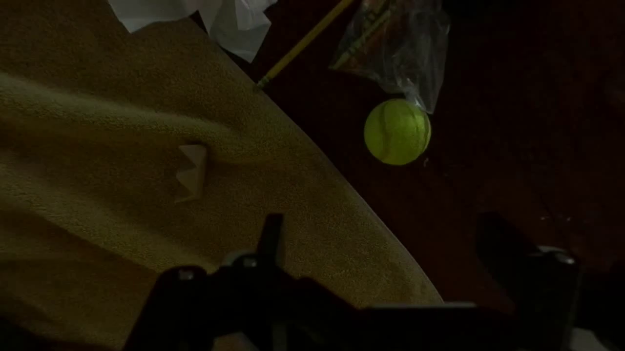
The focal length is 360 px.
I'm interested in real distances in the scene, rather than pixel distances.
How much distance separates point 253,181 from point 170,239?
4.27 inches

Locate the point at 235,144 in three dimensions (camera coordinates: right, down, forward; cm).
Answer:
(-7.6, -3.2, 34.2)

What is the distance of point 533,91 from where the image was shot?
39.1 cm

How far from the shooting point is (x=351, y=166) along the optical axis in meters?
0.39

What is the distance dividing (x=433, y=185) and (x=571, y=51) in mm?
200

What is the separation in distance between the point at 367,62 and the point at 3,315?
1.545 ft

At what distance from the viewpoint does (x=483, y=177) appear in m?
0.43

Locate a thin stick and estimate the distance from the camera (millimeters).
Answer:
[302,46], 331 millimeters

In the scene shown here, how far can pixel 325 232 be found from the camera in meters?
0.41

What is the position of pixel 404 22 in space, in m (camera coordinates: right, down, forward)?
(0.073, -0.128, 0.295)

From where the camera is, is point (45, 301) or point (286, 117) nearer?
point (286, 117)

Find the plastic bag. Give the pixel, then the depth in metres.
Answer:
(400, 58), 0.302 metres

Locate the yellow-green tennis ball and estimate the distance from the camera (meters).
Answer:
[397, 131], 0.322 meters

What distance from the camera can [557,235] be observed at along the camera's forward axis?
0.48 metres

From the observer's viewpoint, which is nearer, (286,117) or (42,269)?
(286,117)

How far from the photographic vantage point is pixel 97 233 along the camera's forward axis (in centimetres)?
35.3

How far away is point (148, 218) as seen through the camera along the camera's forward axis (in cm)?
36.7

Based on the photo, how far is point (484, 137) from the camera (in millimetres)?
405

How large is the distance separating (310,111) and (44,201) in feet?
0.87
